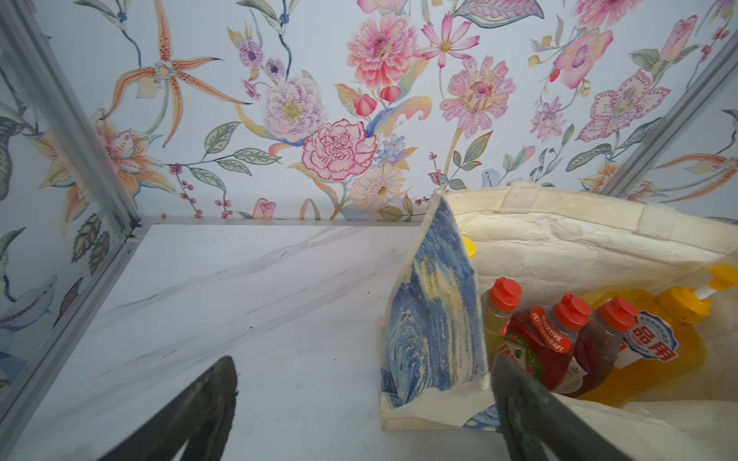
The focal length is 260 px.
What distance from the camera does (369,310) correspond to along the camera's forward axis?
0.47 m

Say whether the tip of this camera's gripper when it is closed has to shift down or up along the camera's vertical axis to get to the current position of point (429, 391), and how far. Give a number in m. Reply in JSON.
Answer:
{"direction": "down", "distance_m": 0.071}

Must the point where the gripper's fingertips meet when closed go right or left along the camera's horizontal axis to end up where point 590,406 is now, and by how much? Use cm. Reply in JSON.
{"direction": "right", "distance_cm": 15.8}

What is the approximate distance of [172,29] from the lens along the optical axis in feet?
1.24

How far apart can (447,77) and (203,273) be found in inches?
22.20

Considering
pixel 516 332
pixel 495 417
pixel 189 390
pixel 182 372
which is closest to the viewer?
pixel 189 390

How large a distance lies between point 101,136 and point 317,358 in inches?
20.30

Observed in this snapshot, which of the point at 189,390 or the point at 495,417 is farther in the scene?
the point at 495,417

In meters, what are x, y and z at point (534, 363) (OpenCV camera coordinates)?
(0.204, 0.156, 0.312)

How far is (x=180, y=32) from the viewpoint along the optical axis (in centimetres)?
38.1

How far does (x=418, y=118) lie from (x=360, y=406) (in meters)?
0.48

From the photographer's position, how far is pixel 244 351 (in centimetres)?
39.0

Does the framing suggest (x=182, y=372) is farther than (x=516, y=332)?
Yes

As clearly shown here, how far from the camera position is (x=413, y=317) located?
0.27m

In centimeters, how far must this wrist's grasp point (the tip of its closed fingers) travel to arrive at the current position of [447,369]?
13.1

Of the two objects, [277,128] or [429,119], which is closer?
[277,128]

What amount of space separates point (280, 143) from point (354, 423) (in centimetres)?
45.7

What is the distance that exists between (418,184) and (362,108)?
21.8 centimetres

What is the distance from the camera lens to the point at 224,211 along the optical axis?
583 millimetres

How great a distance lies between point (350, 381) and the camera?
38.3cm

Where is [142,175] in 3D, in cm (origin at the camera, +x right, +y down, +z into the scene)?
(-43.6, -9.0, 50.6)

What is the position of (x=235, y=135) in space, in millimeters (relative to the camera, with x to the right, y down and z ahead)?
(-244, -157, 487)

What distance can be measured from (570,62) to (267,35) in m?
0.56

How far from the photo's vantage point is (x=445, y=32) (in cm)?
43.7

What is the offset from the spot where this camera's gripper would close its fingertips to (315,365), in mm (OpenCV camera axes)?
(-75, 149, 296)

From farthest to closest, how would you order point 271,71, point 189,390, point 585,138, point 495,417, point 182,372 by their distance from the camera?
1. point 585,138
2. point 271,71
3. point 182,372
4. point 495,417
5. point 189,390

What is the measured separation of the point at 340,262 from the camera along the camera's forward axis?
538 millimetres
